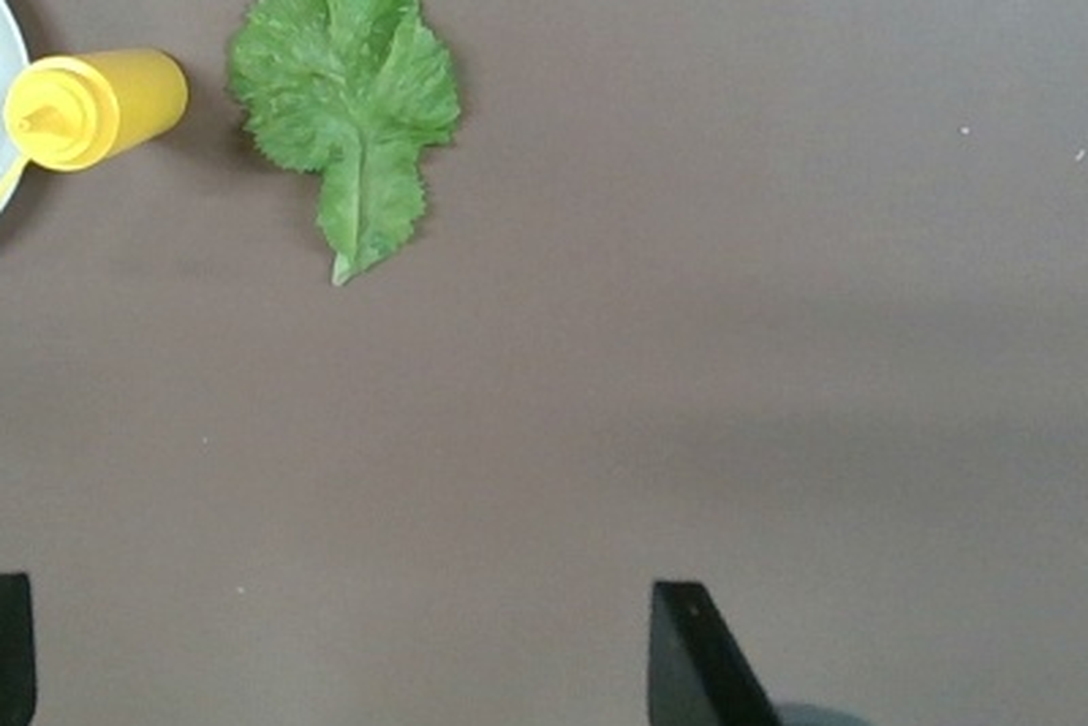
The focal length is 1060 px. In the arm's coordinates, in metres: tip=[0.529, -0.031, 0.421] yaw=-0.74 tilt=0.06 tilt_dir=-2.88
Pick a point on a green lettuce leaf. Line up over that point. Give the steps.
Green lettuce leaf: at (338, 69)
Going straight down, the gripper lands at: (415, 209)
Error right in the picture ≈ -0.038 m
Error up in the picture ≈ 0.075 m
Picture right, in the arm's axes = (cos(yaw), sin(yaw)) = (cos(-0.74), sin(-0.74)) = (0.738, -0.674)
Picture up, in the arm's axes = (-sin(yaw), cos(yaw)) = (0.674, 0.738)
Move = error right × picture right + error up × picture up = -0.038 × (0.738, -0.674) + 0.075 × (0.674, 0.738) = (0.023, 0.081) m
New position = tip + move = (0.529, -0.031) + (0.023, 0.081) = (0.552, 0.050) m
Length of the move = √(0.023² + 0.081²) = 0.084 m
Lined up before the move (within 0.02 m)? 0.084 ≥ 0.02, so no
